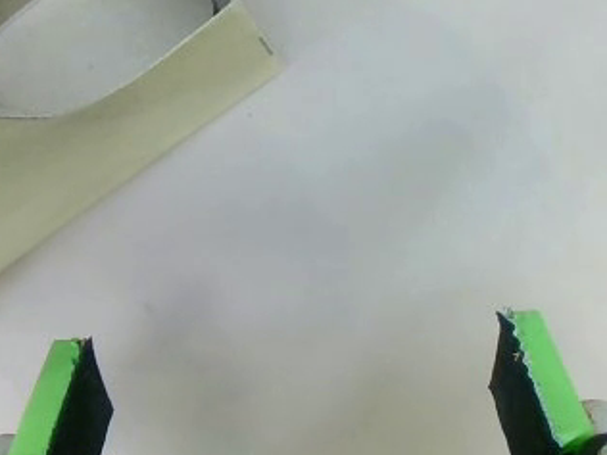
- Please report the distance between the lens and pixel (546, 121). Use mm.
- It's roughly 235 mm from the lens.
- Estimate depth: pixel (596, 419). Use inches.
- Estimated at 4.0 in.
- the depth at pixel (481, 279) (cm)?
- Roughly 23.9 cm.
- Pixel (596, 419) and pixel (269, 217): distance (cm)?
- Straight line: 16.0 cm.
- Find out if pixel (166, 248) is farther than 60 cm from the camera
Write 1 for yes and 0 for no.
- 0
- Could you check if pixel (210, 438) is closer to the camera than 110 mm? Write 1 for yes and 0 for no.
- 0
